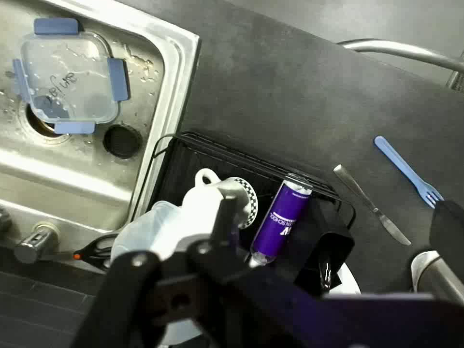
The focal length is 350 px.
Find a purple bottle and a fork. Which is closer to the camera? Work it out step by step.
Purple bottle: at (282, 220), depth ≈ 56.0 cm
Fork: at (405, 169), depth ≈ 62.6 cm
Compare the depths: 56.0 < 62.6
Answer: purple bottle
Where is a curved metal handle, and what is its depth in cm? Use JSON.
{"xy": [424, 53], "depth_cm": 62.8}
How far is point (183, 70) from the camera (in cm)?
55.7
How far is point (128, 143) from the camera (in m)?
0.614
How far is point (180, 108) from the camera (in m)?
0.579
